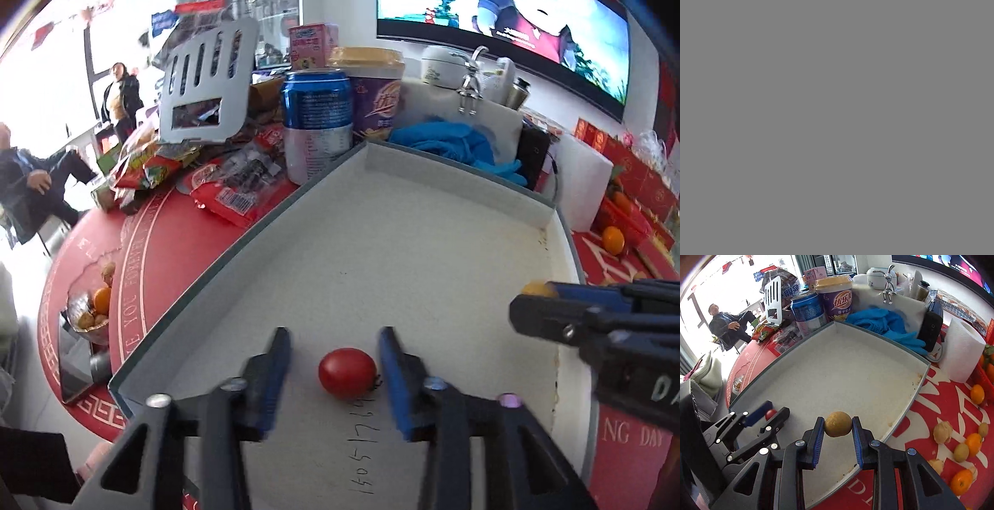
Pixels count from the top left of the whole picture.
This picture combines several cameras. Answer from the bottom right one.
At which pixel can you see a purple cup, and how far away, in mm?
(837, 302), 191 mm

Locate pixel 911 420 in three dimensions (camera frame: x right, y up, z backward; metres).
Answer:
(0.096, -0.041, -0.133)

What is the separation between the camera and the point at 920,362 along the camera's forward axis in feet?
0.486

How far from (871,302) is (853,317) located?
2.05 inches

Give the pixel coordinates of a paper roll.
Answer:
[962,353]

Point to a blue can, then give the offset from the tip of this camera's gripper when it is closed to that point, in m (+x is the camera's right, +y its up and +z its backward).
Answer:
(808, 314), offset (-0.056, 0.176, -0.060)

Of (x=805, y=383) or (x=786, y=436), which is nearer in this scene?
(x=786, y=436)

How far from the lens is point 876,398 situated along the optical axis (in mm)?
157

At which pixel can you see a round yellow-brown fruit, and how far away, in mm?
[838,426], 102 mm

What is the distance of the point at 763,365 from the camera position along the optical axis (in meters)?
0.252

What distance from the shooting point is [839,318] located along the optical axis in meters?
0.227

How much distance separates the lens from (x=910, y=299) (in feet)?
0.448

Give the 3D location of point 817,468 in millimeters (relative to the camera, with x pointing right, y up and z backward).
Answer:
(-25, -94, -120)

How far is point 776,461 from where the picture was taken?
60mm

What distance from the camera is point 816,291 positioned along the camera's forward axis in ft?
0.577

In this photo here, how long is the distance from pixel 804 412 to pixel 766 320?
0.383 meters

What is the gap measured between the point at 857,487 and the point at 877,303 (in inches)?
11.79

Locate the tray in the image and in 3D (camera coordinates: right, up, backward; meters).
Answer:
(847, 372), at (0.014, 0.025, -0.188)

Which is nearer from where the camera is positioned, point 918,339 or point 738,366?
point 918,339

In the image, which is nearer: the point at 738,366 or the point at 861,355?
the point at 861,355

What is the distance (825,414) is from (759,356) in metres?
0.268

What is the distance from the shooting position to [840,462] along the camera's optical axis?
0.122m
